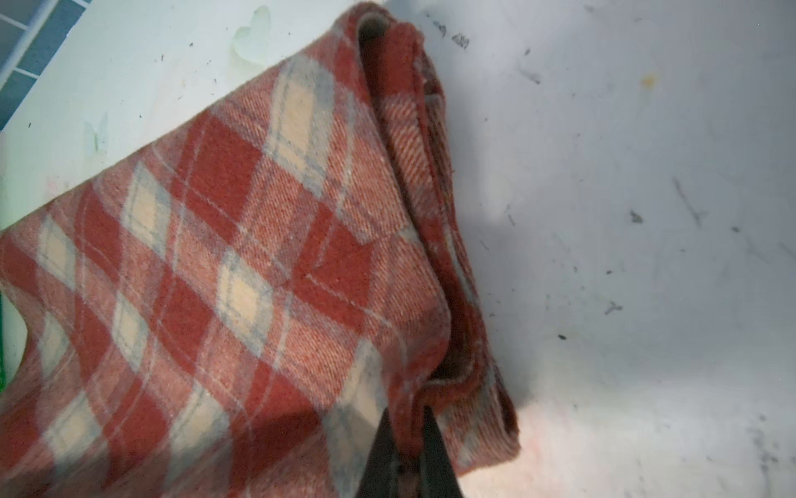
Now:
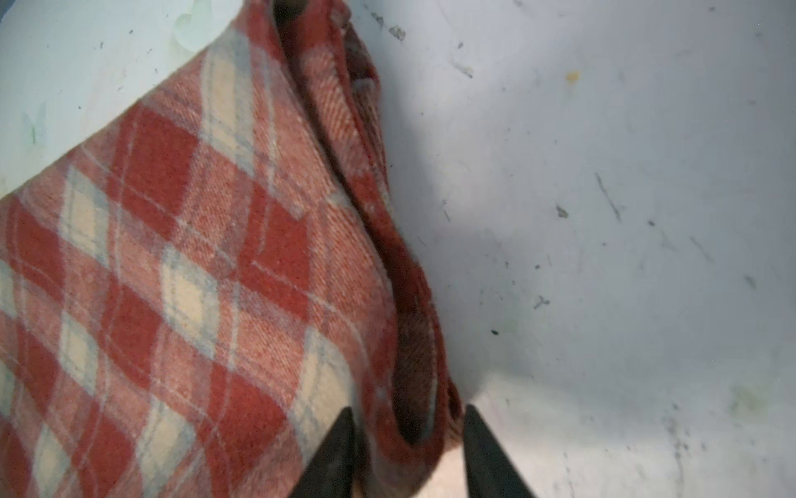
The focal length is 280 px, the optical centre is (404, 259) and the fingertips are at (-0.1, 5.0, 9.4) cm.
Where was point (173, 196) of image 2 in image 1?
[234, 204]
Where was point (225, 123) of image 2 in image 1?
[296, 144]
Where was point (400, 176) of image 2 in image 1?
[463, 181]
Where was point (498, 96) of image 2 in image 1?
[568, 101]
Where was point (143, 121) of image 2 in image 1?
[210, 130]
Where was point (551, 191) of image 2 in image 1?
[624, 197]
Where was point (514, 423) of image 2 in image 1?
[582, 429]
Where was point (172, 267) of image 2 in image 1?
[231, 269]
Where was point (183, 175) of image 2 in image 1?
[245, 185]
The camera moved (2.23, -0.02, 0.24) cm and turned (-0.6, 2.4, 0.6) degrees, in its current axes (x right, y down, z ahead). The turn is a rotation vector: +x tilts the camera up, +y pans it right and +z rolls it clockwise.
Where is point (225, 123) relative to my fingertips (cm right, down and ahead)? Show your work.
Match in image 1: (296, 144)
Lens distortion: small
Corrected for the turn = (296, 144) rotated by (0.6, -2.4, -0.6) degrees = (281, 140)
Parallax in x = 281 - 225 = 56 px
Pixels from centre = 281 - 404 = -123 px
Depth = (focal length * move right - pixels from centre * move ahead) / parallax = (280 * 2.23 - (-123) * 0.24) / 56 = (624.4 - (-29.52)) / 56 = 653.92 / 56 = 11.7 cm
Right of the camera ≈ -7.5 cm
Down from the camera ≈ -5.4 cm
Offset = (right, down, depth) - fingertips = (-7.5, -5.4, 11.7) - (-0.1, 5.0, 9.4) = (-7.4, -10.4, 2.3) cm
Between the fingers? no
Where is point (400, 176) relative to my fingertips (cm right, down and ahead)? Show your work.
Match in image 1: (463, 181)
Lens distortion: small
Corrected for the turn = (463, 181) rotated by (0.6, -2.4, -0.6) degrees = (450, 178)
Parallax in x = 450 - 400 = 50 px
Pixels from centre = 450 - 404 = 46 px
Depth = (focal length * move right - pixels from centre * move ahead) / parallax = (280 * 2.23 - 46 * 0.24) / 50 = (624.4 - 11.04) / 50 = 613.36 / 50 = 12.3 cm
Right of the camera ≈ -0.2 cm
Down from the camera ≈ -3.4 cm
Offset = (right, down, depth) - fingertips = (-0.2, -3.4, 12.3) - (-0.1, 5.0, 9.4) = (-0.1, -8.4, 2.9) cm
Between the fingers? no
